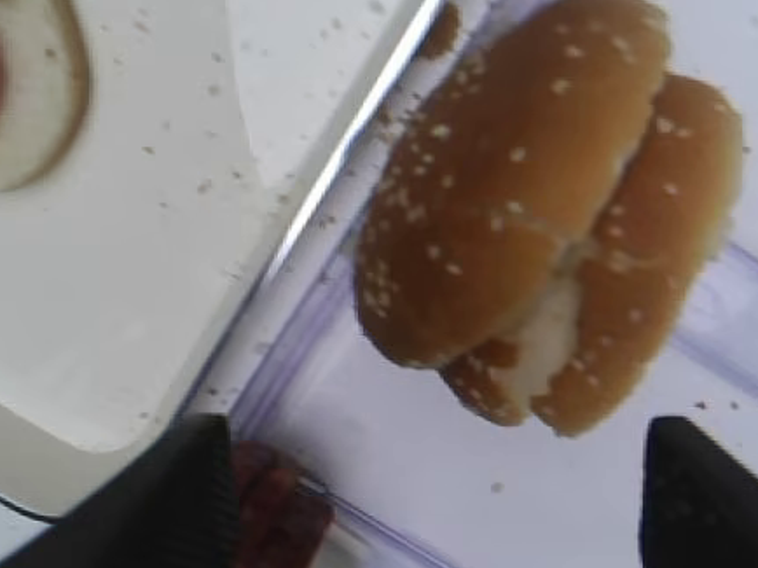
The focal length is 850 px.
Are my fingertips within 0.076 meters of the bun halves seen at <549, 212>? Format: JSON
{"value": true}
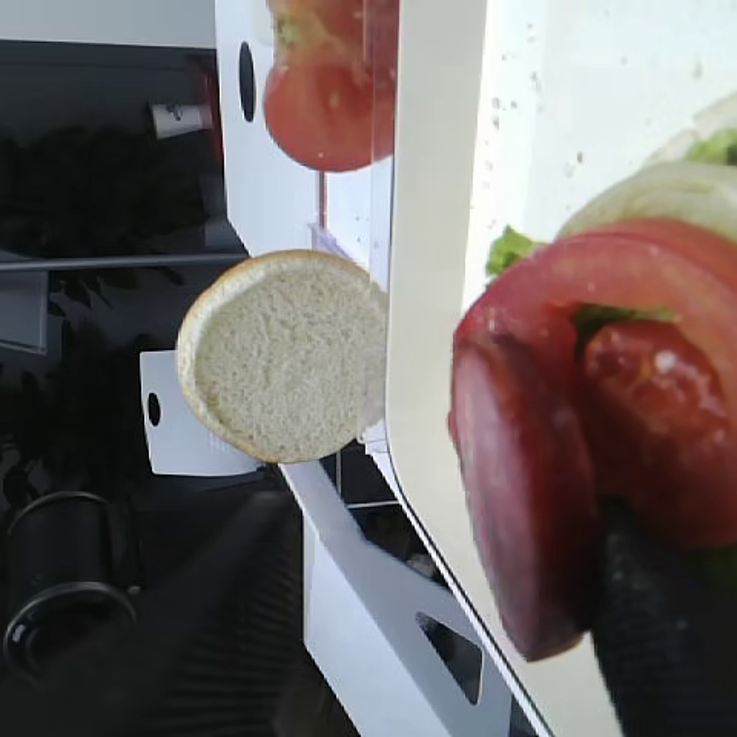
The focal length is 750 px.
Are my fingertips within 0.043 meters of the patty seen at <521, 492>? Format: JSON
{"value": true}
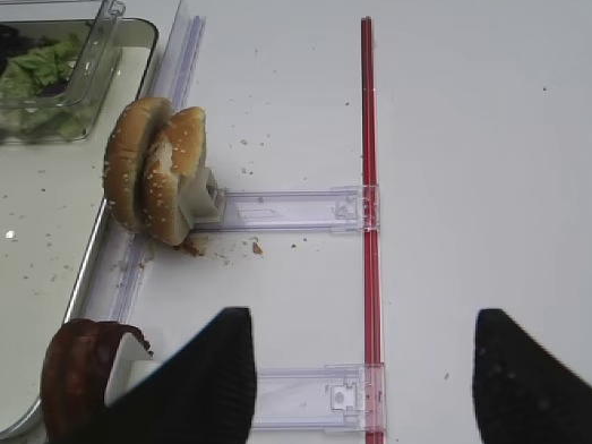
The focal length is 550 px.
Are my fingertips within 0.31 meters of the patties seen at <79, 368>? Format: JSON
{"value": true}
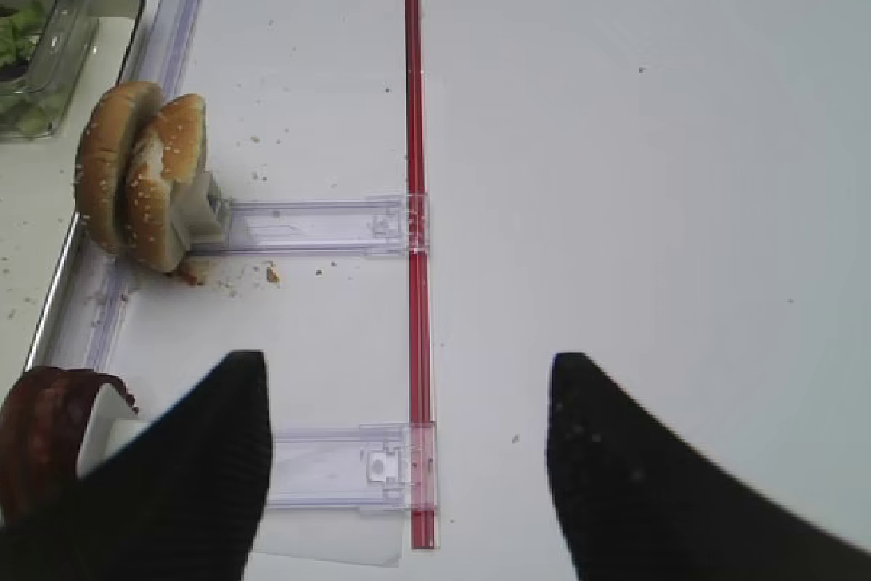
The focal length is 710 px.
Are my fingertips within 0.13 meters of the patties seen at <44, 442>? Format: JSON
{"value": false}
